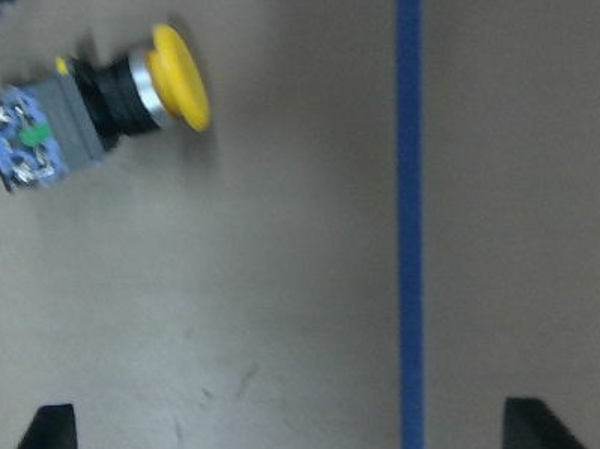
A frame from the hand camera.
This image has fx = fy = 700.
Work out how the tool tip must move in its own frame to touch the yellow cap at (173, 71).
3.3 cm to the left; 8.1 cm up; 9.2 cm forward
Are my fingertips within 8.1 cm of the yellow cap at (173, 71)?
No
